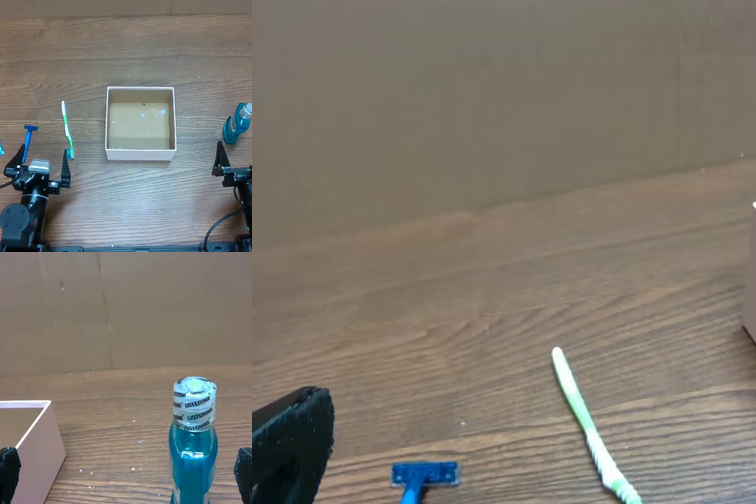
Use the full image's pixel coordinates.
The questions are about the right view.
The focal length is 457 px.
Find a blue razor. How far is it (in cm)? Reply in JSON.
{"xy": [427, 478], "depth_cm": 26.3}
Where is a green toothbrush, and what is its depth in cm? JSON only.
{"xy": [588, 426], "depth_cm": 28.2}
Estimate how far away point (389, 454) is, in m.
0.29
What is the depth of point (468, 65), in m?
0.52
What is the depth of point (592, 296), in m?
0.41
